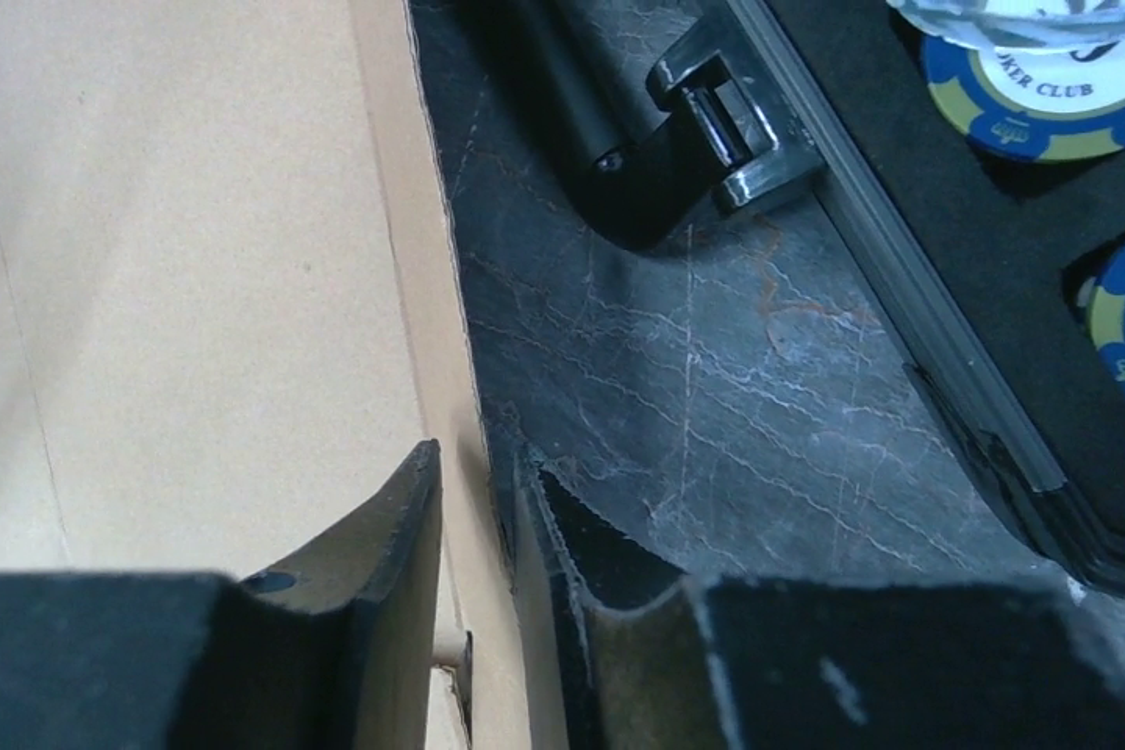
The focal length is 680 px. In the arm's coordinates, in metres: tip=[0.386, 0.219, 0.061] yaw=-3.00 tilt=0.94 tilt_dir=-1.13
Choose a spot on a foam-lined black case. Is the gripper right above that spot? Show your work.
Foam-lined black case: at (980, 233)
Spot straight below the gripper: (544, 433)
Gap right in the picture ~ 0.090 m
Gap up in the picture ~ 0.040 m
Picture right, in the arm's axes = (cos(yaw), sin(yaw)) = (cos(-3.00), sin(-3.00)) = (-0.990, -0.141)
Picture up, in the arm's axes = (-sin(yaw), cos(yaw)) = (0.141, -0.990)
Move = gap right * picture right + gap up * picture up = 0.090 * (-0.990, -0.141) + 0.040 * (0.141, -0.990) = (-0.083, -0.052) m
Goal = tip + move = (0.386, 0.219) + (-0.083, -0.052) = (0.303, 0.167) m
Length of the move = sqrt((-0.083)**2 + (-0.052)**2) = 0.098 m
Lined up (within 0.02 m)? 0.098 >= 0.02, so no
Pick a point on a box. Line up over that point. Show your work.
Box: at (147, 363)
Spot straight below the gripper: (544, 433)
Gap right in the picture ~ -0.147 m
Gap up in the picture ~ 0.022 m
Picture right, in the arm's axes = (cos(yaw), sin(yaw)) = (cos(-3.00), sin(-3.00)) = (-0.990, -0.141)
Picture up, in the arm's axes = (-sin(yaw), cos(yaw)) = (0.141, -0.990)
Move = gap right * picture right + gap up * picture up = -0.147 * (-0.990, -0.141) + 0.022 * (0.141, -0.990) = (0.149, -0.001) m
Goal = tip + move = (0.386, 0.219) + (0.149, -0.001) = (0.535, 0.218) m
Length of the move = sqrt(0.149**2 + (-0.001)**2) = 0.149 m
Lined up already (within 0.02 m)? 0.149 >= 0.02, so no
